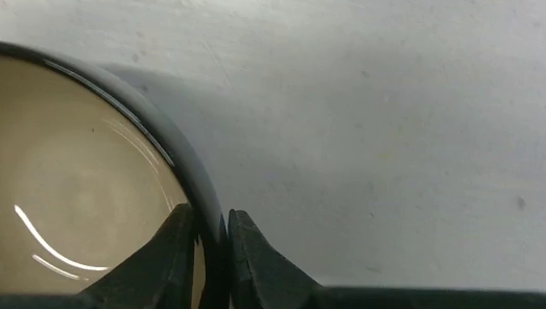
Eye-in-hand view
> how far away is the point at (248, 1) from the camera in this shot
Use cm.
15.7 cm.
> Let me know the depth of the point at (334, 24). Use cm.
15.9 cm.
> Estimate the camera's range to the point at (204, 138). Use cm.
16.9 cm.
